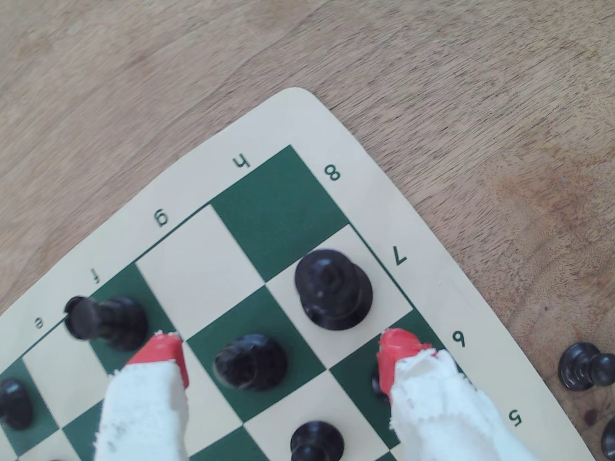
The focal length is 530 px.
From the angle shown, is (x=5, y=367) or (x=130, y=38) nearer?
(x=5, y=367)

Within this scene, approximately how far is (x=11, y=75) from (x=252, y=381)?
0.203 metres

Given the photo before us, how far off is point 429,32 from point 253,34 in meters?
0.073

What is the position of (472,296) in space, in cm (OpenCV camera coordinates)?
(5.7, 2.3, 17.6)

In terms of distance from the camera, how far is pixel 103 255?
195mm

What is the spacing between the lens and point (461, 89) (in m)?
0.192

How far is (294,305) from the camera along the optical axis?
0.182 m

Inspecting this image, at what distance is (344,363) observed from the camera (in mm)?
177

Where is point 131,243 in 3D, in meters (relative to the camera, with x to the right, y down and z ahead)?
(-0.068, 0.005, 0.194)

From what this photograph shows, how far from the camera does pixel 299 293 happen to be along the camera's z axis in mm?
171

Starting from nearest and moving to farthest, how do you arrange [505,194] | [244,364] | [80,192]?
[244,364]
[505,194]
[80,192]

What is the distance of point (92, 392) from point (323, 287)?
0.105m

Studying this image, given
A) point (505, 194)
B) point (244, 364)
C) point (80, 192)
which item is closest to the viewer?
point (244, 364)

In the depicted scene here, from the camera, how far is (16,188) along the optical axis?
208 mm

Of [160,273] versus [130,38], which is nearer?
[160,273]

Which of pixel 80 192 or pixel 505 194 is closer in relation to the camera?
pixel 505 194

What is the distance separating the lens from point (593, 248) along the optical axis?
6.87 inches

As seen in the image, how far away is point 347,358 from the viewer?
0.580 ft

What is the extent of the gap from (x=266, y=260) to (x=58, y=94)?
13.3 cm

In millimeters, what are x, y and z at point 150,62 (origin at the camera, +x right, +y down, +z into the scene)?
(-69, -74, 211)

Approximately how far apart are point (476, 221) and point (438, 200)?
1.6cm

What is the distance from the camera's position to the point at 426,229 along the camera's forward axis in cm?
18.2

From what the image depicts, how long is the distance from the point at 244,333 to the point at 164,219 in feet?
0.174
